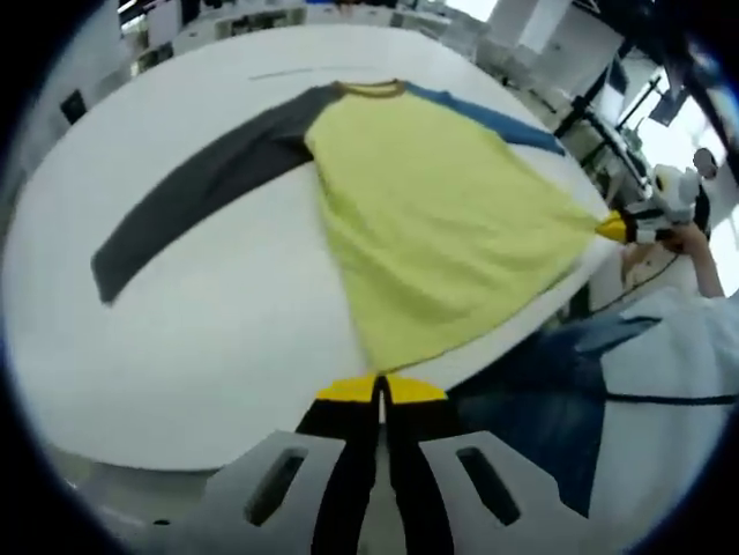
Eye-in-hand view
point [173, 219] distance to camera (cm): 19
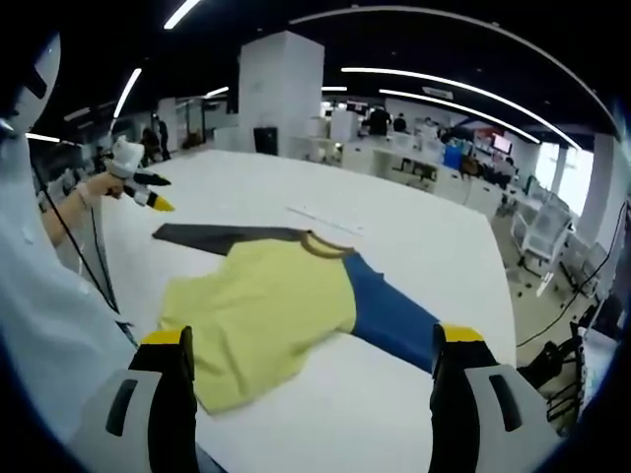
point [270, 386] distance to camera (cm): 22
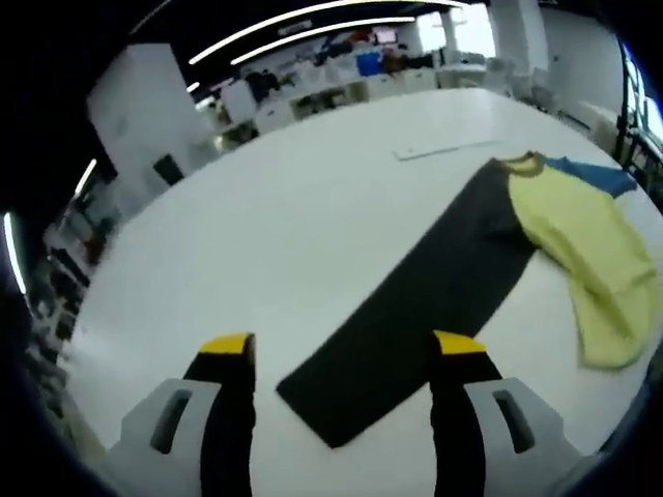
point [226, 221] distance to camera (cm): 42
